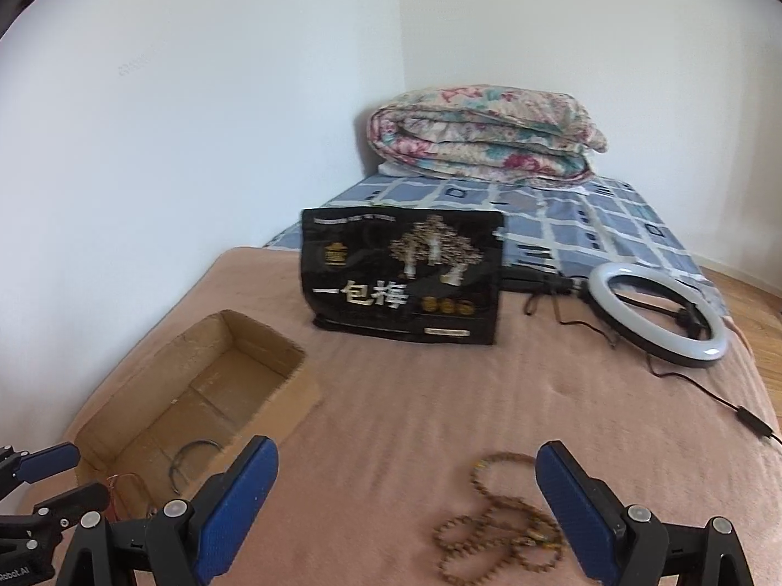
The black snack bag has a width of 15.2 cm.
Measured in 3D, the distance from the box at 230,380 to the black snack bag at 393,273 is 22.5 cm.
